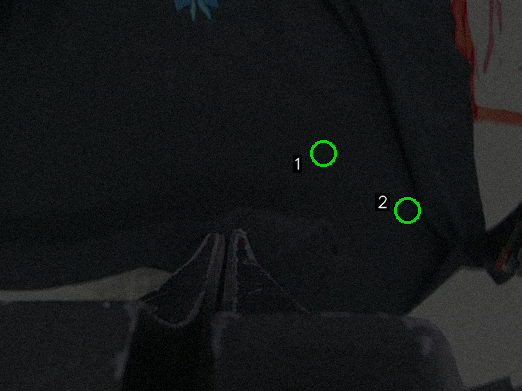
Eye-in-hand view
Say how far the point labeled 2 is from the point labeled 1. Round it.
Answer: 13 cm
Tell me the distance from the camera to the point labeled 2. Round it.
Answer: 48 cm
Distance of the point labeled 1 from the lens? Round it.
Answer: 44 cm
